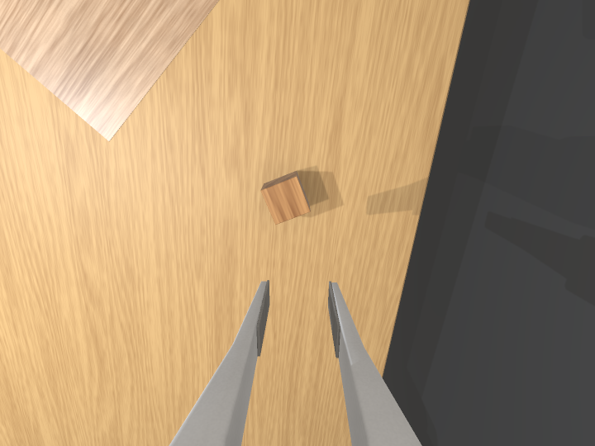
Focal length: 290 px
gap fingertips the cube at pixel 285,197 ... 4 inches
gripper line to the point at 569,320, vertical (wrist cam) ... down by 3 inches
L/R of the point at 392,319 w.r.t. gripper ... right
depth to the point at 392,319 ... 13 inches
TCP to the point at 2,252 along tool axis ... 5 inches
